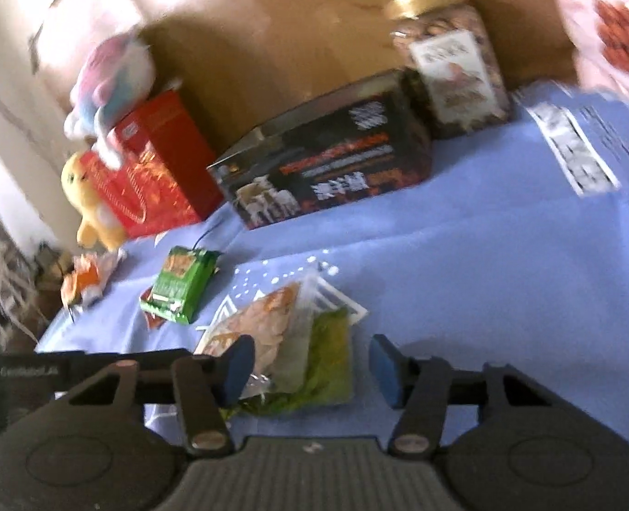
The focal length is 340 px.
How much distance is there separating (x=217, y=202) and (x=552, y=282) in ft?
1.53

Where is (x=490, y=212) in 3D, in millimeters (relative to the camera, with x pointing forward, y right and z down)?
(196, 112, -27)

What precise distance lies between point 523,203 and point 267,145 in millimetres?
213

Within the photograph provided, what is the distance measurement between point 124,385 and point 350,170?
249 millimetres

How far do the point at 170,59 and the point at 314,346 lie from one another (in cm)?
50.1

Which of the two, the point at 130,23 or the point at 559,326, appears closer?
the point at 559,326

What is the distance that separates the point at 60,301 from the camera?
68.3cm

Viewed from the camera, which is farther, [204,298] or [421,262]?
[204,298]

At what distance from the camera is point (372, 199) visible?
288 millimetres

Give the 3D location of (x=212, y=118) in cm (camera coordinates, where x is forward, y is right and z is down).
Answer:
(50.5, -16.4, -22.1)

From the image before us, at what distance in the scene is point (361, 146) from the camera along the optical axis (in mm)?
267

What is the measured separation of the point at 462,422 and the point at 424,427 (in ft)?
0.21

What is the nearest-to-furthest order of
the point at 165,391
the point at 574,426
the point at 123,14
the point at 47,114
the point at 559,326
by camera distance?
the point at 574,426
the point at 165,391
the point at 559,326
the point at 123,14
the point at 47,114

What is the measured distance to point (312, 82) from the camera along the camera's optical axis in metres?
0.43

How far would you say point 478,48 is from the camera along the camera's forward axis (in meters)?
0.25

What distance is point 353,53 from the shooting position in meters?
0.38

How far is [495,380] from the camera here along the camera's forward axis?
3.03 inches

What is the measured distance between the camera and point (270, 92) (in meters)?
0.45

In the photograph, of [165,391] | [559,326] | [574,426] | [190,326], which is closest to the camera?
[574,426]

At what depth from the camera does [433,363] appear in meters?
0.09

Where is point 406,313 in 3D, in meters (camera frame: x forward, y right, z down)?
(0.176, 0.049, 0.031)

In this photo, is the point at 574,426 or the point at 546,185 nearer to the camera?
the point at 574,426

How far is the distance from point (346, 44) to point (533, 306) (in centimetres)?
38.3
